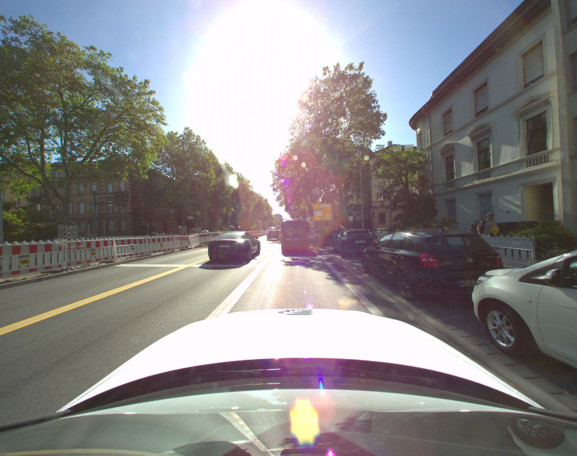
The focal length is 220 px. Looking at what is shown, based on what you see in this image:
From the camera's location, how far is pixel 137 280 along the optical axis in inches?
254

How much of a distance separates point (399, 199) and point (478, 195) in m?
5.96

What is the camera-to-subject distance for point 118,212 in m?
39.9

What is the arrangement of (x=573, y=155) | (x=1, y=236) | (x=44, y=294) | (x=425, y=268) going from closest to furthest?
(x=425, y=268) < (x=44, y=294) < (x=573, y=155) < (x=1, y=236)

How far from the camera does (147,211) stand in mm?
44334

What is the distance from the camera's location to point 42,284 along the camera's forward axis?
250 inches

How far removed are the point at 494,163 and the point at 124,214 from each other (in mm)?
51192

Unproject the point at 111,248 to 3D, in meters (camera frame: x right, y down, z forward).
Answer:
(-7.94, 0.94, 9.48)

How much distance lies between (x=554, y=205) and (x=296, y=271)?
14.0 meters

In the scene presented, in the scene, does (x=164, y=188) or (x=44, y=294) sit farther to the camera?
(x=164, y=188)

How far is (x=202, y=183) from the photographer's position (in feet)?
125

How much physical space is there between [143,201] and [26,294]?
42774 mm

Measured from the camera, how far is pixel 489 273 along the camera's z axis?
2783 mm

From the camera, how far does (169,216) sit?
5395 centimetres

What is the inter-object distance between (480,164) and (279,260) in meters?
16.2

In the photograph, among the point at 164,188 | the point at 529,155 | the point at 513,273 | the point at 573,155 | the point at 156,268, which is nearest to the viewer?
the point at 513,273

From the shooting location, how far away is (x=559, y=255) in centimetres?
207

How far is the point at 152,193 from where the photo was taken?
3654 centimetres

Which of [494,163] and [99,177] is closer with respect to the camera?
[494,163]

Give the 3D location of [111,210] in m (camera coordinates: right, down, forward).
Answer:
(-33.43, -3.03, 39.89)

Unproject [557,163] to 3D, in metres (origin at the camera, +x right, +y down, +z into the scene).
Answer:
(13.21, -3.09, 10.77)

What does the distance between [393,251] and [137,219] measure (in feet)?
159

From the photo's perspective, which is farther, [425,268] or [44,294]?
[44,294]
